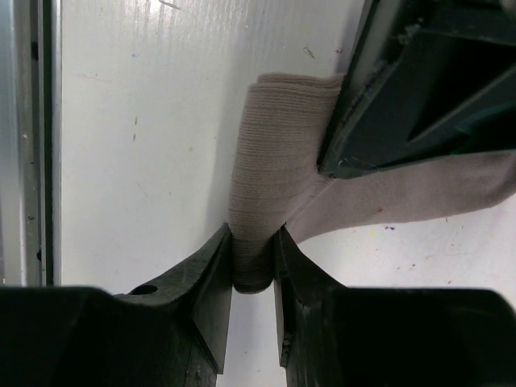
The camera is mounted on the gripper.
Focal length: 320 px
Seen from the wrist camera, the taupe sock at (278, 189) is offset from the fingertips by 0.4 in to the right.
